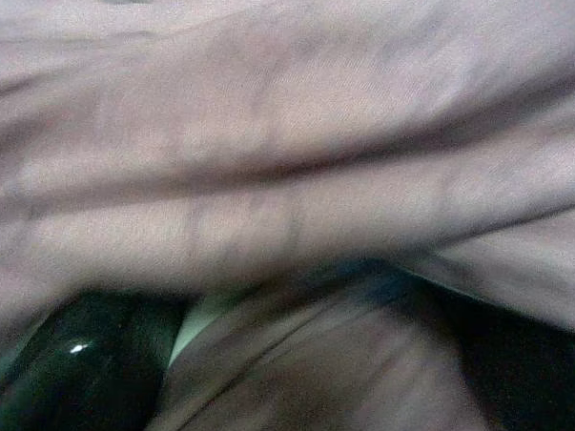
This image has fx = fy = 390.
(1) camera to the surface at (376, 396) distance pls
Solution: Estimated at 7.1 centimetres.
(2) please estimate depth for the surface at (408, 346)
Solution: Its depth is about 8.1 centimetres.
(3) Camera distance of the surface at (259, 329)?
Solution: I'd say 8.0 centimetres.
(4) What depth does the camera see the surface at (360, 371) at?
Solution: About 7.3 centimetres.
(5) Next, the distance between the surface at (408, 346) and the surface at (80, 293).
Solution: They're about 6.4 centimetres apart.
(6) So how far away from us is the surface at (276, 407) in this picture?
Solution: 6.8 centimetres.
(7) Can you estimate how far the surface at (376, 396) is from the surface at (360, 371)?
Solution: It's about 0.5 centimetres.
